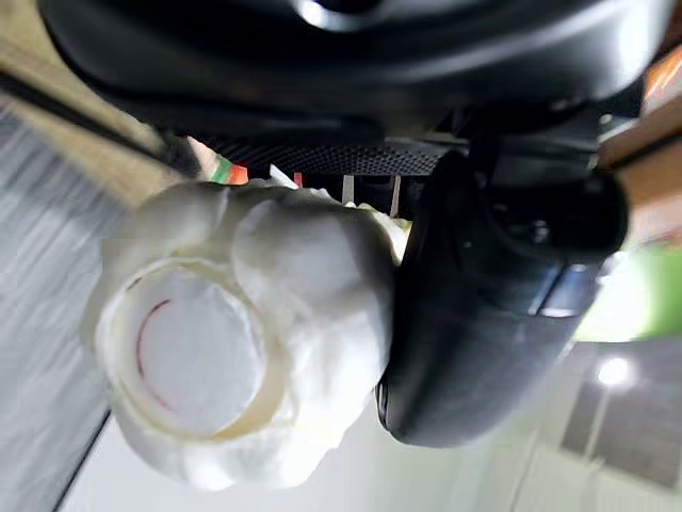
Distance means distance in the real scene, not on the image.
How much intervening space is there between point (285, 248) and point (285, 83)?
0.090 feet

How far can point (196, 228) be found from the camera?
0.212 ft

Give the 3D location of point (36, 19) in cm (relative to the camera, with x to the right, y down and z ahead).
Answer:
(-40.3, -31.3, 38.5)

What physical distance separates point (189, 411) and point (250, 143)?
5.4 cm

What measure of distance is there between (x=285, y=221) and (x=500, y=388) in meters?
0.052

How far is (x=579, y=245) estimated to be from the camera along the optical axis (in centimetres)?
4.7

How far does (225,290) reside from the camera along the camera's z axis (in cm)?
6.0

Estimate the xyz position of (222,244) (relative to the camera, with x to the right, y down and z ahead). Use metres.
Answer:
(-0.027, -0.005, 0.063)

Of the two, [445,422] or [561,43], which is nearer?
[561,43]

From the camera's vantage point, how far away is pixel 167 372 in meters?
0.063

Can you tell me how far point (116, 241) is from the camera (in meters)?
0.071

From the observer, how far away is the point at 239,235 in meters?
0.063

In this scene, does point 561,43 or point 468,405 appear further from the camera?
point 468,405

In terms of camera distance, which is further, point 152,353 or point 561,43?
point 152,353

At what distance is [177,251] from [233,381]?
28 mm

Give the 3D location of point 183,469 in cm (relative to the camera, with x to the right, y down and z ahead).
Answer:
(-3.4, 3.9, 6.4)

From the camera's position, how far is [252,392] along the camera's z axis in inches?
2.39

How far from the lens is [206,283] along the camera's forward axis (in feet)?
0.198

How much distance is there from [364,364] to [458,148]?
4.7 centimetres

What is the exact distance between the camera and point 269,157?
0.237 feet

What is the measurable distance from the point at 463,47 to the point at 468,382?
0.055m
